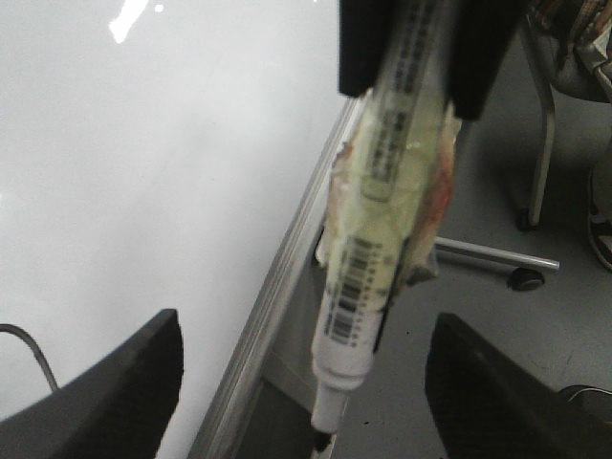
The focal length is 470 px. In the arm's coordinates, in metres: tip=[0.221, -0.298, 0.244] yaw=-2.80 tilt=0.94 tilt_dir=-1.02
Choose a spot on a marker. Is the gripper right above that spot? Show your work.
Marker: at (389, 191)
Where the gripper would land: (305, 344)
Gap right in the image ≈ 0.026 m
Gap up in the image ≈ 0.019 m
Image right, in the arm's axes = (cos(yaw), sin(yaw)) = (cos(-2.80), sin(-2.80)) = (-0.942, -0.335)
Image up, in the arm's axes = (-sin(yaw), cos(yaw)) = (0.335, -0.942)
Move = gap right × image right + gap up × image up = 0.026 × (-0.942, -0.335) + 0.019 × (0.335, -0.942) = (-0.018, -0.027) m
Goal = tip + move = (0.221, -0.298) + (-0.018, -0.027) = (0.203, -0.325) m
Distance to move = √((-0.018)² + (-0.027)²) = 0.032 m
Lined up (within 0.02 m)? 0.032 ≥ 0.02, so no
